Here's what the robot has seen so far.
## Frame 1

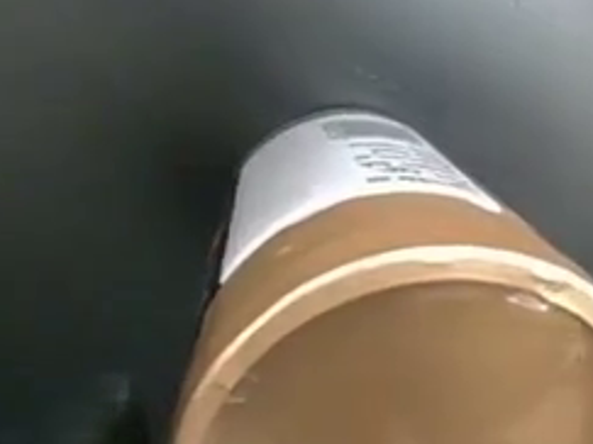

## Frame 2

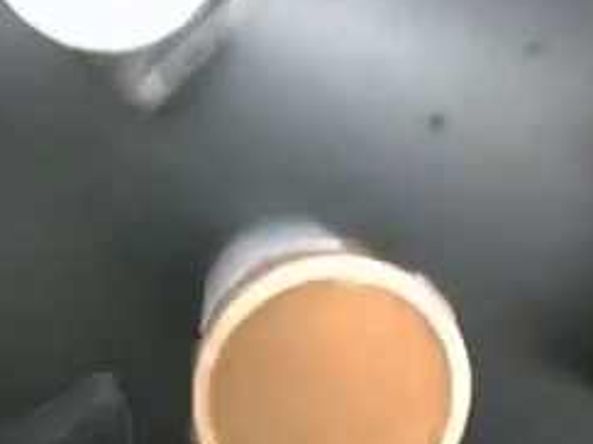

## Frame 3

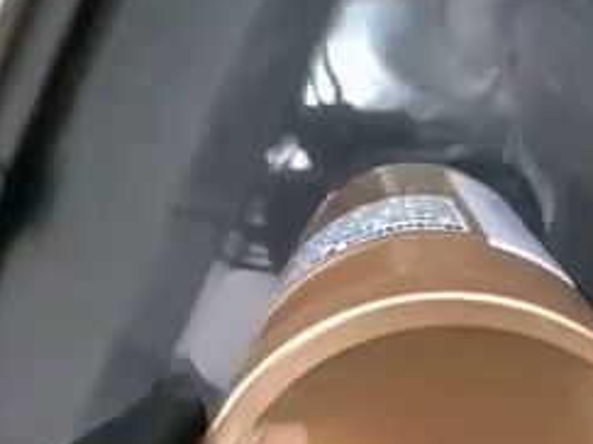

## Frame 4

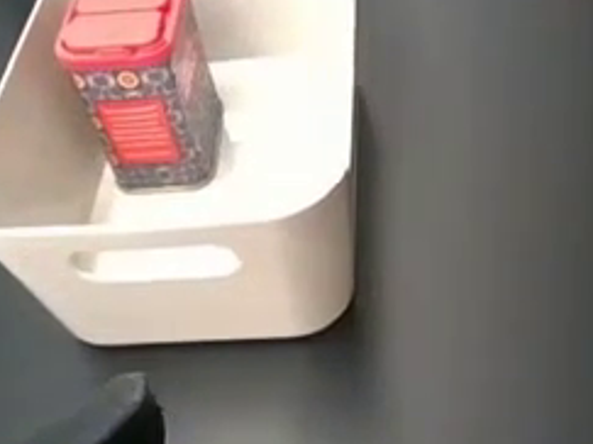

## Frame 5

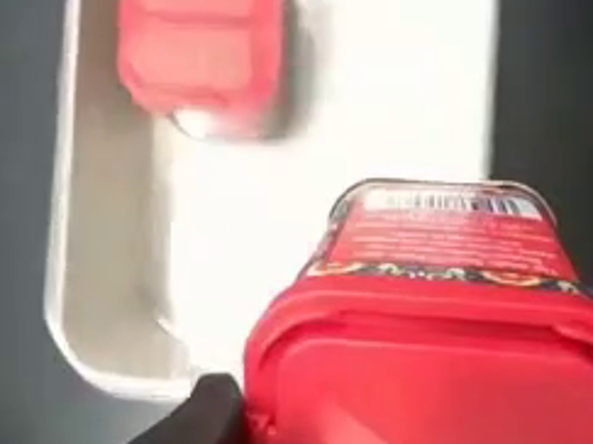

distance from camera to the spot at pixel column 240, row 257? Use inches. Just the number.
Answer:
12.6
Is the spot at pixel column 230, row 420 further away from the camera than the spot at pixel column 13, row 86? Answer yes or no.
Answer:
no
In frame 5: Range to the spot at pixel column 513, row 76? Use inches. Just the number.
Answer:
12.9
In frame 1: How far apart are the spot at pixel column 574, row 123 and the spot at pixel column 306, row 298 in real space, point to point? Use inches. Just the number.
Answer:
5.1
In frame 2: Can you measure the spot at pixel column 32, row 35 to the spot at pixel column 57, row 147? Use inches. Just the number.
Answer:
1.4
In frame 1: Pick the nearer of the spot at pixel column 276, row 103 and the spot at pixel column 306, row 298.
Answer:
spot at pixel column 306, row 298
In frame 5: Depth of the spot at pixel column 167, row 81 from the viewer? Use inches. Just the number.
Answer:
9.7
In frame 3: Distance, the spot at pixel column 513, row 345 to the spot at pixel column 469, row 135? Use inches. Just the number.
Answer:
6.5
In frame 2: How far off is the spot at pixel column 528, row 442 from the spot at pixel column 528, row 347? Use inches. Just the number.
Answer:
1.5
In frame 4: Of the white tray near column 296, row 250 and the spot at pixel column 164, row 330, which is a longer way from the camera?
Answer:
spot at pixel column 164, row 330
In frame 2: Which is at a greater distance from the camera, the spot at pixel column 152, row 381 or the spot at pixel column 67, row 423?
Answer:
spot at pixel column 152, row 381
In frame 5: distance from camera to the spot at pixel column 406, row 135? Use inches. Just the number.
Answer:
12.7
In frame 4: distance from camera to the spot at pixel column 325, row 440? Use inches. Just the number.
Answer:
11.7
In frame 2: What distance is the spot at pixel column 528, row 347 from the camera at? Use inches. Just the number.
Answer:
11.4
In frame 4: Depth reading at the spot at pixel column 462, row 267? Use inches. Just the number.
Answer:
13.5
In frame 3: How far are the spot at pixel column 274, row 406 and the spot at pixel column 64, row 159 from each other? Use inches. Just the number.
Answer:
6.9
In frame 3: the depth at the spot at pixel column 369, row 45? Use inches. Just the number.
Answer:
9.6
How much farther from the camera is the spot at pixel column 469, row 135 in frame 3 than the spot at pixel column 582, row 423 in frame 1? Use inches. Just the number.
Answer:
6.0
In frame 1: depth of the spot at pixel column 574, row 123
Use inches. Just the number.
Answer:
7.6
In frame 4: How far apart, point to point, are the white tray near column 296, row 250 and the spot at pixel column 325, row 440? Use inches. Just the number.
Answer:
3.1
